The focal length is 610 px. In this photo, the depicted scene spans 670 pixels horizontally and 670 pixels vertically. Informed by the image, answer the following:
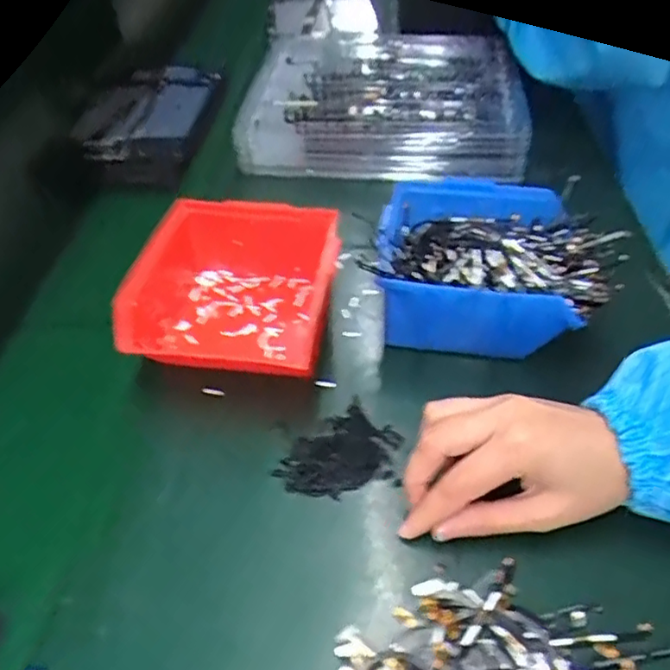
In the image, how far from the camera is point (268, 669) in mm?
298

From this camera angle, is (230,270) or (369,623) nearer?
(369,623)

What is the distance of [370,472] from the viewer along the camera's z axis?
0.36 m

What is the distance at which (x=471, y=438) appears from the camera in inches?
12.23

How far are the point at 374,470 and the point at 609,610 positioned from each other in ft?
0.45

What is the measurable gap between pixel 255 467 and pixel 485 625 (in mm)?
154

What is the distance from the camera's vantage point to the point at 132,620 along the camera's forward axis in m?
0.31

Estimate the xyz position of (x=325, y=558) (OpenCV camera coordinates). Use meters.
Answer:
(-0.005, 0.119, 0.323)

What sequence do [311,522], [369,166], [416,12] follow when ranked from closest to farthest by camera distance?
1. [311,522]
2. [369,166]
3. [416,12]

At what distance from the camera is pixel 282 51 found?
732 millimetres

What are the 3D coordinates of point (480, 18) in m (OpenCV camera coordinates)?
(0.170, -0.370, 0.710)

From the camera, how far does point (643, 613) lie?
29.5 centimetres

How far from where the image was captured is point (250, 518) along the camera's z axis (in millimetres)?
340

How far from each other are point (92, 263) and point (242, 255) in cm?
17.1

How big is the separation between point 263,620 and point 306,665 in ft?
0.10

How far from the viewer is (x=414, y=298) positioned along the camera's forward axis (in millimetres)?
388

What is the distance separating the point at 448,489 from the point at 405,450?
60mm

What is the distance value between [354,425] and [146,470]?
0.13 m

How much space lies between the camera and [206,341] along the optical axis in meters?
0.44

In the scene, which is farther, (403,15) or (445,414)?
(403,15)

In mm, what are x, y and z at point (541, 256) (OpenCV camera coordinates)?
(142, -54, 416)

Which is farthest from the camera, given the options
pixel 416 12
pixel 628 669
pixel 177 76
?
pixel 416 12

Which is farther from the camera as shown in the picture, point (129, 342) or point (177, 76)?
point (177, 76)
